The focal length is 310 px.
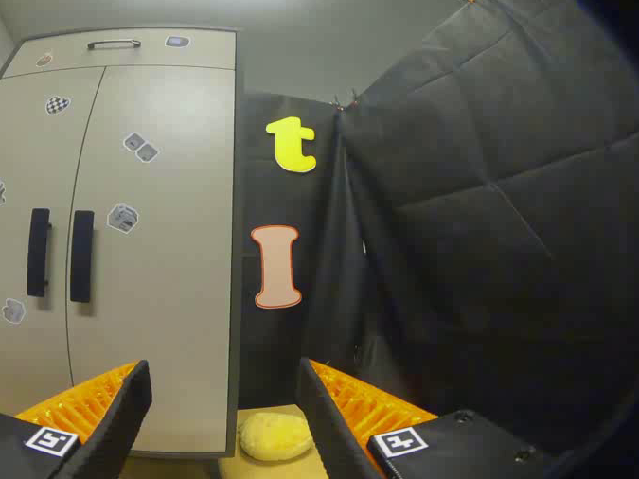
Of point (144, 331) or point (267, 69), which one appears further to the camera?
point (267, 69)

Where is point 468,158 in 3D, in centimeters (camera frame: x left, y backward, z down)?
(-34.6, -60.0, -19.3)

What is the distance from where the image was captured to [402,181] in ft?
2.589

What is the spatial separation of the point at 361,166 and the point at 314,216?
0.316 metres

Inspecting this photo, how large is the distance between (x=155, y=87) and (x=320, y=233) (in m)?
0.848

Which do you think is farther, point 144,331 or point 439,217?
point 439,217

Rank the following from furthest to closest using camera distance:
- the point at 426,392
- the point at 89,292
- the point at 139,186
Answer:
the point at 426,392, the point at 139,186, the point at 89,292

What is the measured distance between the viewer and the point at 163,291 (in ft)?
1.248

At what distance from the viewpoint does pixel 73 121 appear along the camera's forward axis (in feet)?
1.120

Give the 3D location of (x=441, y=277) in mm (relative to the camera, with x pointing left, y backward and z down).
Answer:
(-296, -677, 99)

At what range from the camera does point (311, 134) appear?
3.966 ft

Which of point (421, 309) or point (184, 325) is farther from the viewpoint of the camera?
point (421, 309)

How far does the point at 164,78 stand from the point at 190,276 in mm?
403

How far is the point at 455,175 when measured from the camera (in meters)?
0.635

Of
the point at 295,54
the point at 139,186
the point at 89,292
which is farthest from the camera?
the point at 295,54

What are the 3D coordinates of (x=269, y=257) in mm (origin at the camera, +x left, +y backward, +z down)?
(182, -1097, 73)

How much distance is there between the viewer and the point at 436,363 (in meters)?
0.662

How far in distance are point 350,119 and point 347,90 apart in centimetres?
32.1

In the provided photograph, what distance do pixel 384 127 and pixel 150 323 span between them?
827 millimetres

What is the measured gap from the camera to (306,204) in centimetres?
116.4

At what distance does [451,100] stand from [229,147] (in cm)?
54.8

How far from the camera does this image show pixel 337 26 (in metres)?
1.010

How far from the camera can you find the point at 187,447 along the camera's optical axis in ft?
1.173
